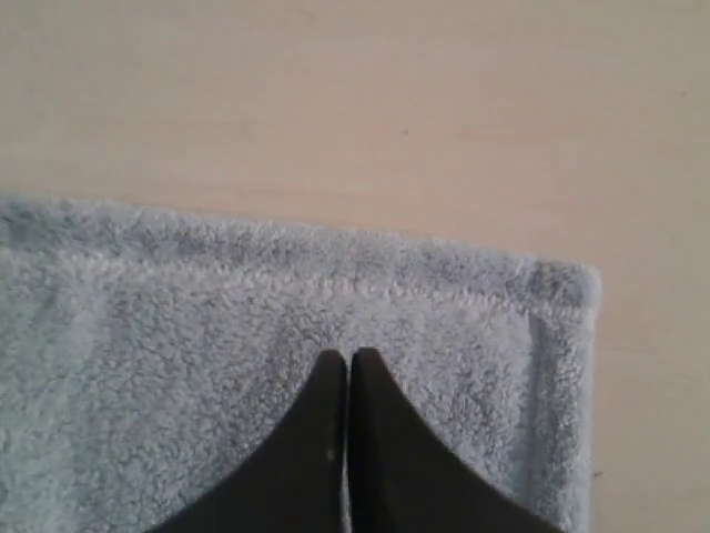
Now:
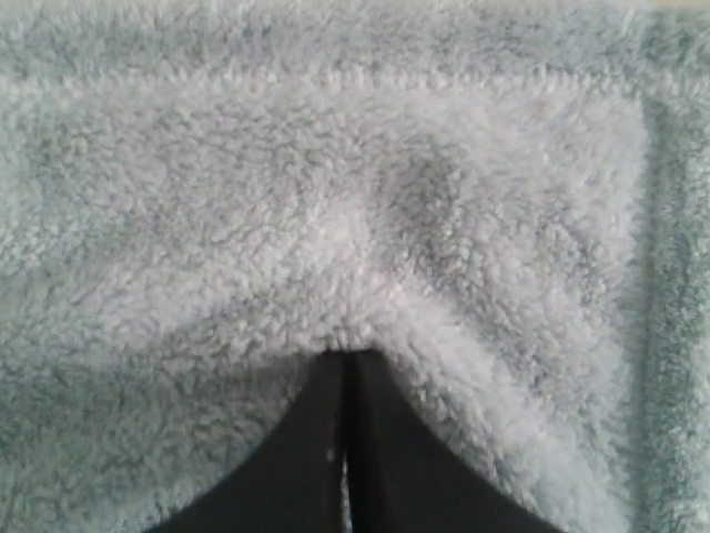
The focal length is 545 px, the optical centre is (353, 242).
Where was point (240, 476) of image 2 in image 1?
on the gripper
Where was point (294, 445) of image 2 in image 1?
on the gripper
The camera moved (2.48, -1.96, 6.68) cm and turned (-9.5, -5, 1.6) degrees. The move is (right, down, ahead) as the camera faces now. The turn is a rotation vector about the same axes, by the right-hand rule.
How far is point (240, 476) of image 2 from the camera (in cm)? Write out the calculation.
Same point in image 1: it moves with the camera, so can't triangulate
Estimated depth ~ 7.1 cm
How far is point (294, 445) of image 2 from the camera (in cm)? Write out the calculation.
Same point in image 1: it moves with the camera, so can't triangulate
Estimated depth ~ 7.9 cm
